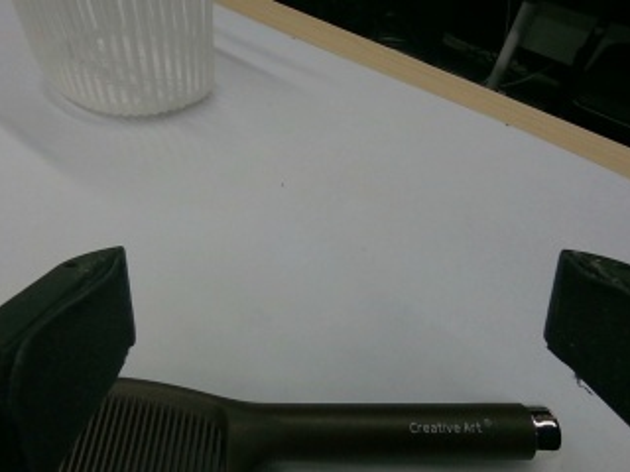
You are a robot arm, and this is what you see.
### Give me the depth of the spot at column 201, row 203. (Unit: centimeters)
23.1 centimetres

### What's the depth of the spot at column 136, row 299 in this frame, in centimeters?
18.7 centimetres

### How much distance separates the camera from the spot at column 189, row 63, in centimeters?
26.4 centimetres

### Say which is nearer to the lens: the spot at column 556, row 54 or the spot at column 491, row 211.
The spot at column 491, row 211

